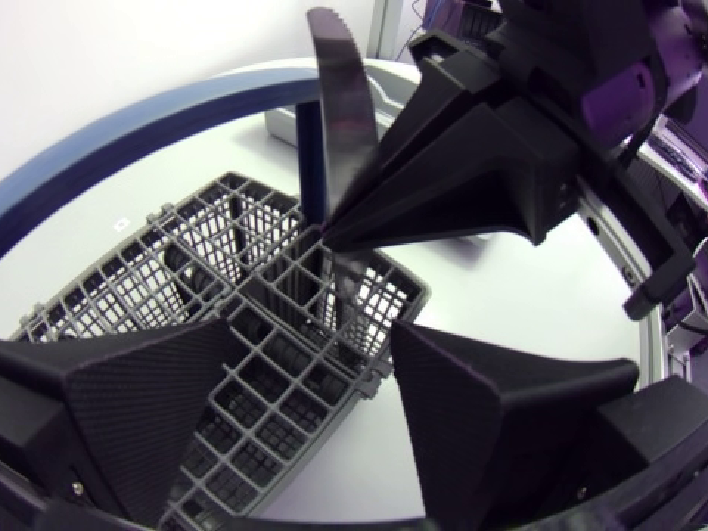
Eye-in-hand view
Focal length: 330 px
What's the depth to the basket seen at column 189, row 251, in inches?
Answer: 6.2 in
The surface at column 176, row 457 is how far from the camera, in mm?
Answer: 69 mm
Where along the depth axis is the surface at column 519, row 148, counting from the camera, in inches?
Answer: 3.2 in
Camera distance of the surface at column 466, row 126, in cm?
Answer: 9.3 cm
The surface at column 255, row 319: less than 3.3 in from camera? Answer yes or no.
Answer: No
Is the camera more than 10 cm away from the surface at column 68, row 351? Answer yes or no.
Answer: No
